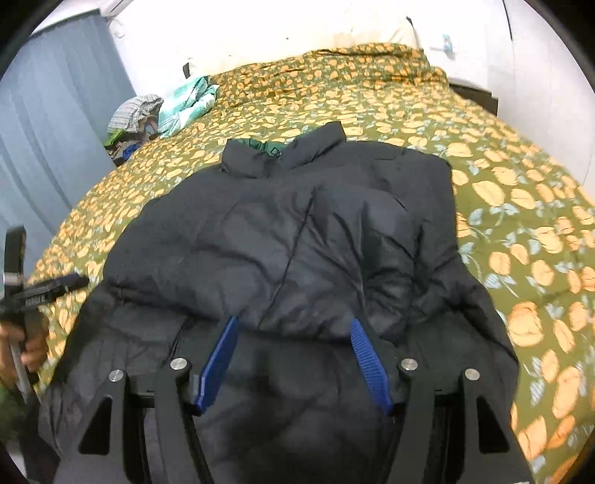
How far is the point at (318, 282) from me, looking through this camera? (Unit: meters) 0.159 meters
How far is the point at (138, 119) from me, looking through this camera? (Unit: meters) 1.375 meters
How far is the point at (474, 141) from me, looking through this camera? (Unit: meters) 0.299 meters
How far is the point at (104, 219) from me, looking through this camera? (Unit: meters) 0.481 meters
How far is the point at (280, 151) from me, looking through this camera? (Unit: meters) 0.358 meters
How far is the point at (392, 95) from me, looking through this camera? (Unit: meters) 0.605 meters
